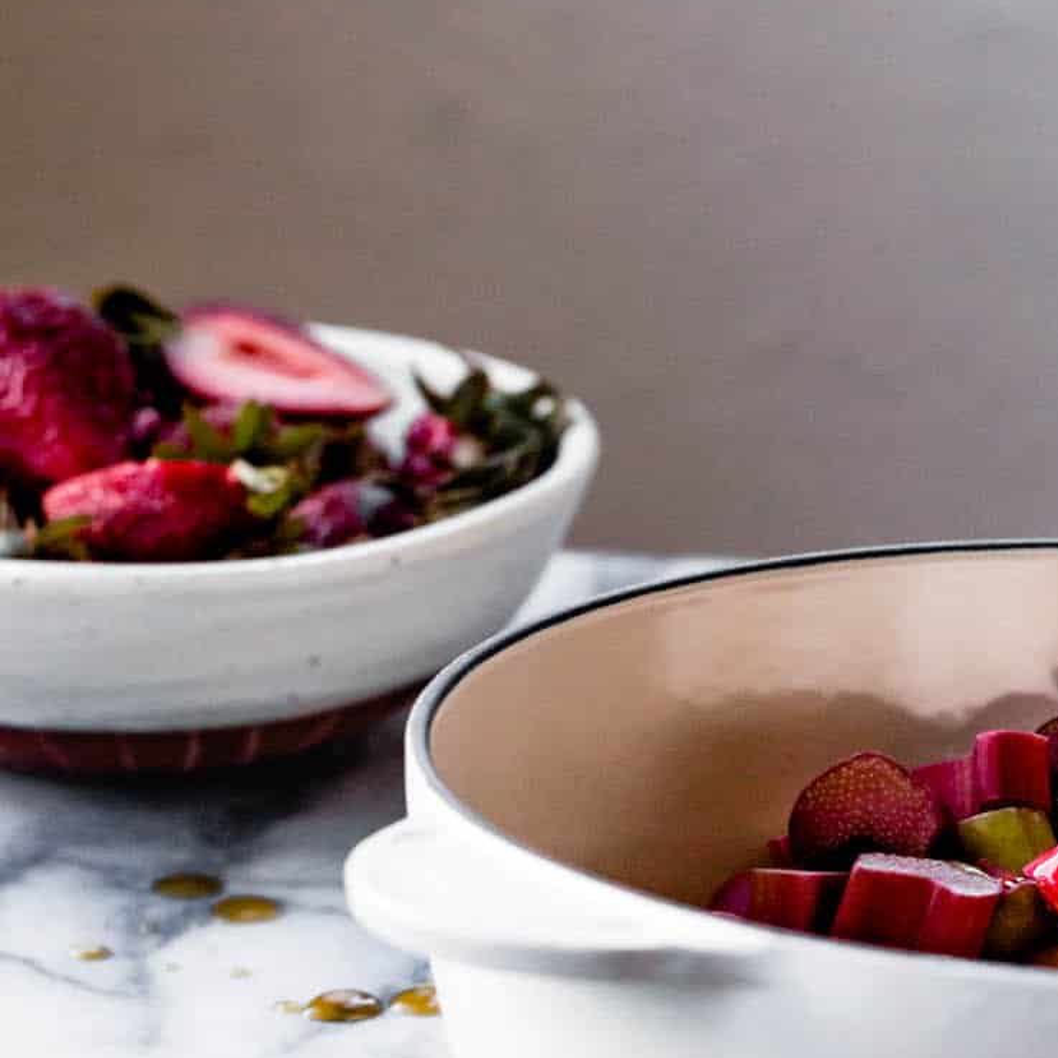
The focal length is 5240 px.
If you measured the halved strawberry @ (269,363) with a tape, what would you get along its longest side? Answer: 1.6 inches
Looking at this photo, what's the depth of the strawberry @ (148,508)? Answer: 32.7 inches
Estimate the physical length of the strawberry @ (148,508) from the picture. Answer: 1.3 inches
